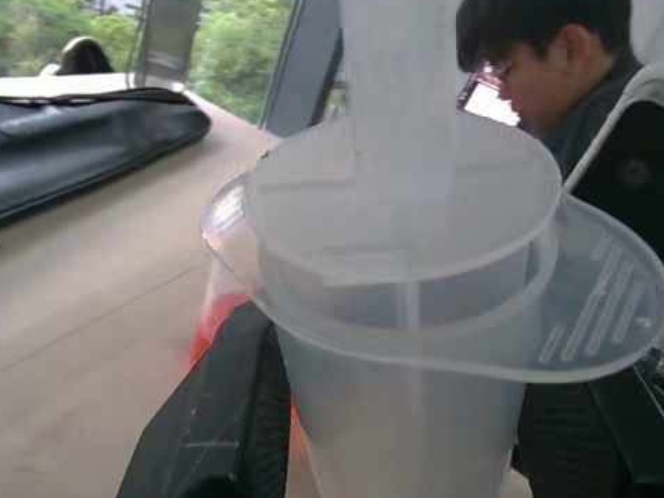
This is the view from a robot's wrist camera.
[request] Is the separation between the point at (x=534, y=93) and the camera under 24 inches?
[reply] no
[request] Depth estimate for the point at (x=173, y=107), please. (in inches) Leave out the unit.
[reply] 25.1
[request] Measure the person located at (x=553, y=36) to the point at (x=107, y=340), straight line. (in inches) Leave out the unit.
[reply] 30.4
